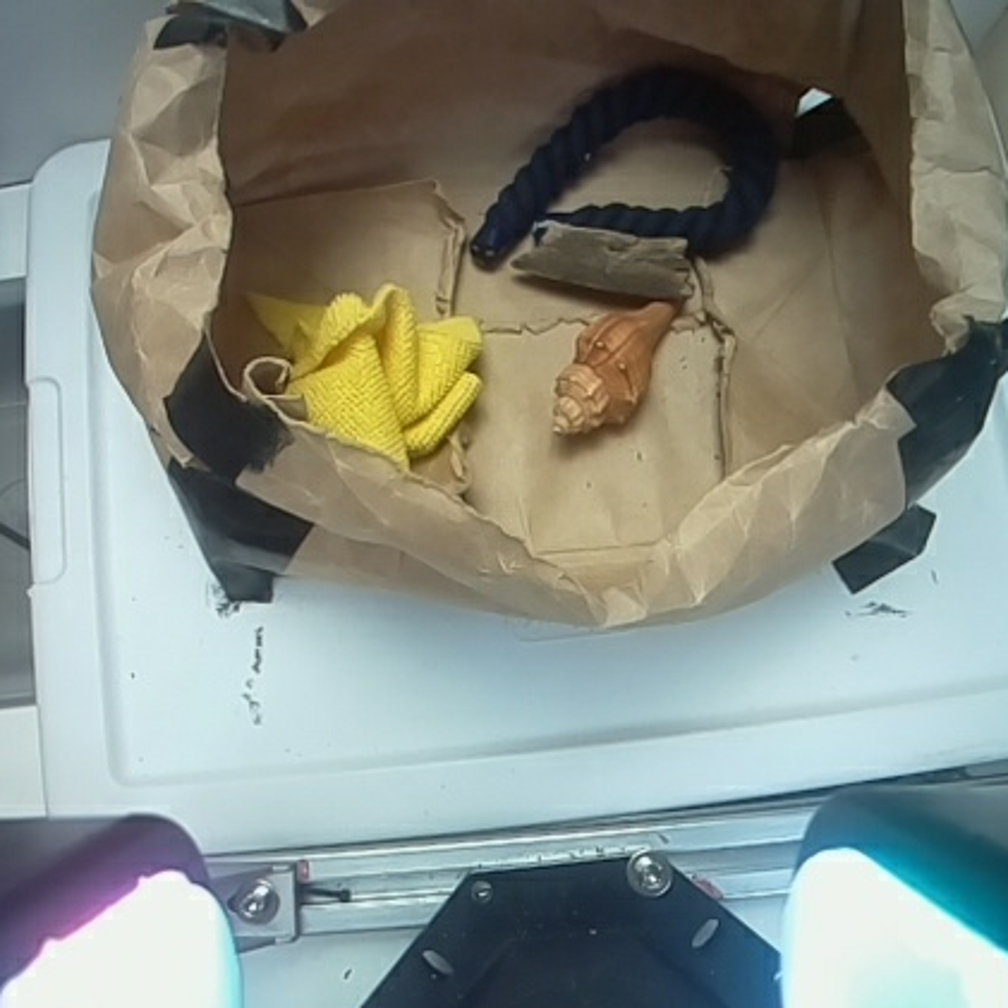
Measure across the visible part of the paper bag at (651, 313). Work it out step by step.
Real span ~ 22.8 cm
Opposite edges: (96, 313), (1002, 313)
Span in pixels = 1002 - 96 = 906 px
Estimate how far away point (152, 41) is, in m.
0.191
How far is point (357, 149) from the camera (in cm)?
29.9
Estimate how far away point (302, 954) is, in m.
0.281
